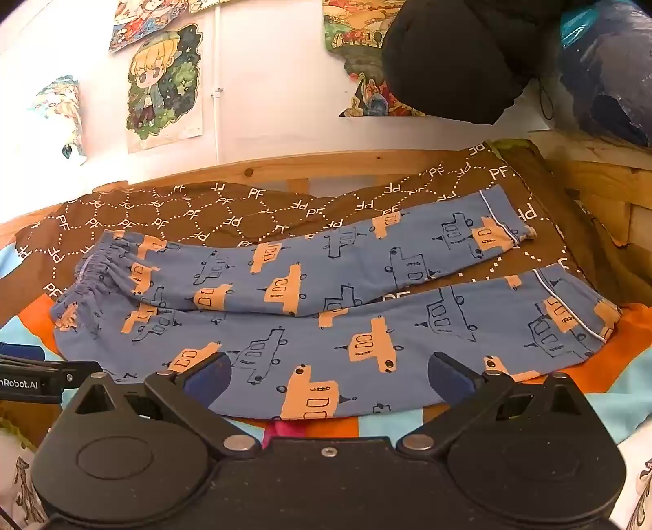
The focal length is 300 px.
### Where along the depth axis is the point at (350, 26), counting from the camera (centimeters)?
53.7 centimetres.

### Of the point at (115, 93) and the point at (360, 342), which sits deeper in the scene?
The point at (115, 93).

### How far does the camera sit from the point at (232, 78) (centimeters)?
60.5 centimetres.

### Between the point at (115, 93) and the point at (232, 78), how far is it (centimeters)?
41.1 centimetres.

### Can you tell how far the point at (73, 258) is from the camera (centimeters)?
37.2 centimetres.

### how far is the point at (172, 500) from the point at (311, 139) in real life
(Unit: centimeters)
71.9 centimetres.

